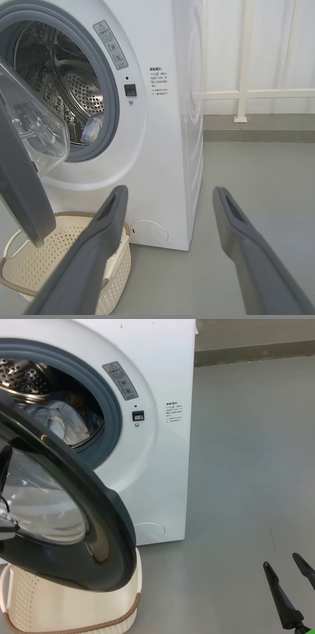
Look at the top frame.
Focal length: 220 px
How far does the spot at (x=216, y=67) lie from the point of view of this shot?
1.120 metres.
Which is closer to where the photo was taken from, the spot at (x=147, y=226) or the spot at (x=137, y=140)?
The spot at (x=137, y=140).
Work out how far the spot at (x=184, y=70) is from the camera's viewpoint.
0.407 metres.
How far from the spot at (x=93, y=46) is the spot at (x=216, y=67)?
0.896 metres.
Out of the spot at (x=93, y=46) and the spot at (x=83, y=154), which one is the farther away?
The spot at (x=83, y=154).
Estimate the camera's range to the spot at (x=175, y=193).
0.490 metres.
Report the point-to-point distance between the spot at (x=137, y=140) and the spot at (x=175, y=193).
0.149 metres.
